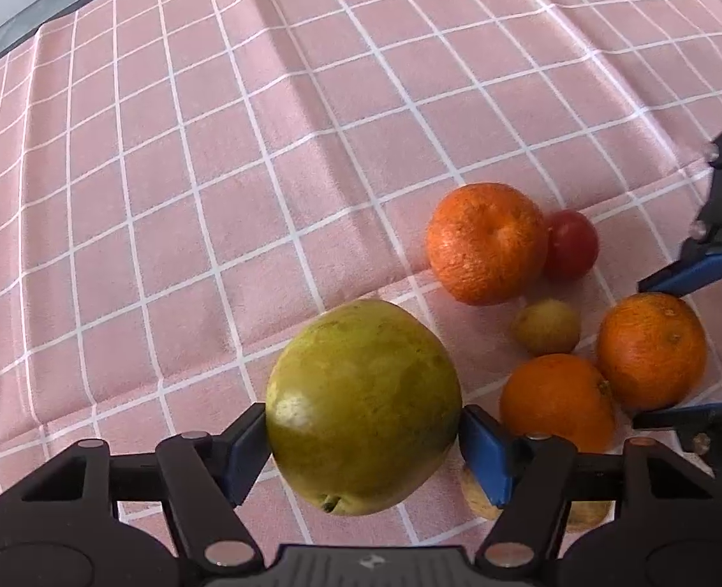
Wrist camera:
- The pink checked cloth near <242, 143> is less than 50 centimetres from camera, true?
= Yes
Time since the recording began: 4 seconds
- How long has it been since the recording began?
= It has been 4 seconds since the recording began.
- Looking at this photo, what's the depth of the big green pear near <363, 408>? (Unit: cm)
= 11.9
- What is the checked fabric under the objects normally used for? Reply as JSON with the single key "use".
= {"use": "covering a table"}
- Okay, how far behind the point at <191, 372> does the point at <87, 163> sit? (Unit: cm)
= 4.5
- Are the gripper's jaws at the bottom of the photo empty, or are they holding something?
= They are holding something between them.
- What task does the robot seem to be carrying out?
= It seems to be picking up or moving pieces of fruit on a tablecloth.
